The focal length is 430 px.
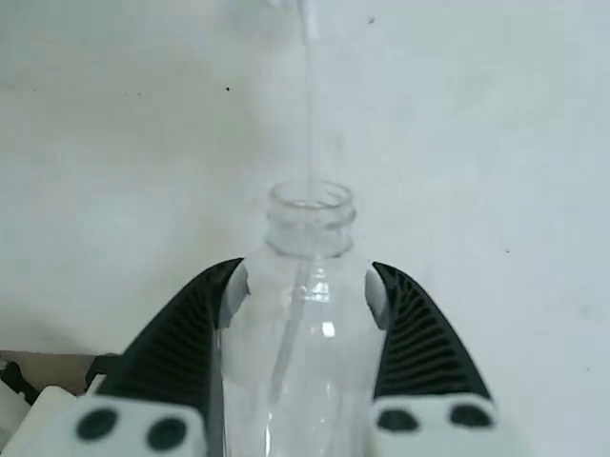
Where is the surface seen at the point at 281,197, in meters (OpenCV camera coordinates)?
(-0.012, -0.012, 0.167)

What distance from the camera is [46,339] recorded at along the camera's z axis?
0.617 ft

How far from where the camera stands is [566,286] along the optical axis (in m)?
0.19

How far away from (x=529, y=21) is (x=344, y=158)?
0.256 ft

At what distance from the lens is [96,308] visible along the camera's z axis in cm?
18.3

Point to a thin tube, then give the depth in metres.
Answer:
(311, 114), 0.157 metres

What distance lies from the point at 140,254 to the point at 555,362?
0.19 metres

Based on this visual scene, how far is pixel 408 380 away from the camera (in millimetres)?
87

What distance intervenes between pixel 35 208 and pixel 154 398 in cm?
12.3

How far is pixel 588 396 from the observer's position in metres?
0.21

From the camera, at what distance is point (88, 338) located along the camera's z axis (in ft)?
0.62

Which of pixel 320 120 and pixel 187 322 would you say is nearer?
pixel 187 322

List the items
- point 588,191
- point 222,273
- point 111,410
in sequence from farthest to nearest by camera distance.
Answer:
point 588,191 > point 222,273 > point 111,410

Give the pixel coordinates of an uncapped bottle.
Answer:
[307, 238]

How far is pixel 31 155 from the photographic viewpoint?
0.16 m

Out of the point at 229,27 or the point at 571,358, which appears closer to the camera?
the point at 229,27

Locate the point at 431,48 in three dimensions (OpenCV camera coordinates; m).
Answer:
(0.041, -0.063, 0.150)

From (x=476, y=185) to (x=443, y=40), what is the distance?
0.06 metres

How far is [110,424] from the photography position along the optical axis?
0.238 feet
